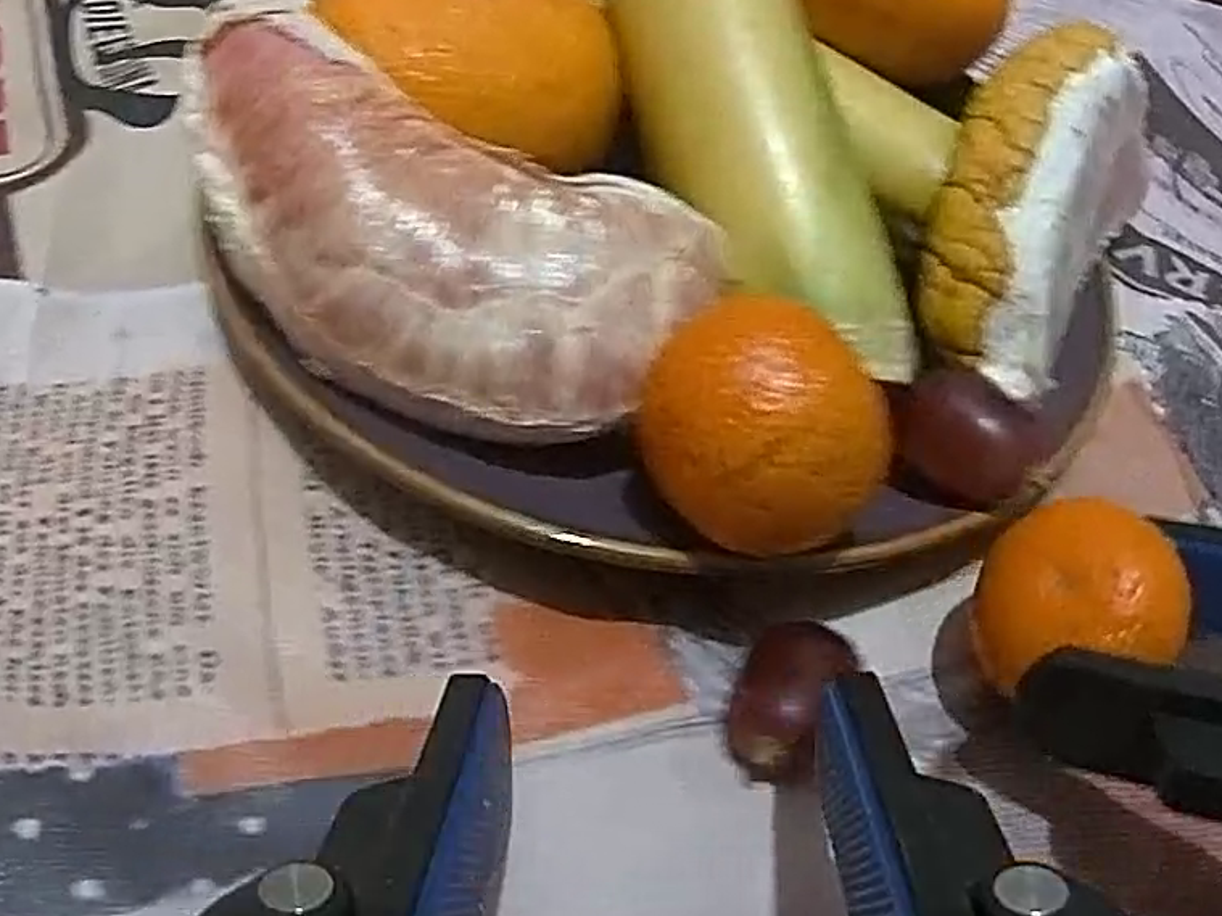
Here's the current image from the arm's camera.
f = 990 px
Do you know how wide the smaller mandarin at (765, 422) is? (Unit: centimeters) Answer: 3.6 centimeters.
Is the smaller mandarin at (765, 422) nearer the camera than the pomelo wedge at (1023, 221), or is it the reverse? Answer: The smaller mandarin.
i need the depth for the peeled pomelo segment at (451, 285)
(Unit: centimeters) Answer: 14.5 centimeters.
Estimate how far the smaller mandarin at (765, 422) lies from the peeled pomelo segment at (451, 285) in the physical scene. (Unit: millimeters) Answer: 52 millimeters.
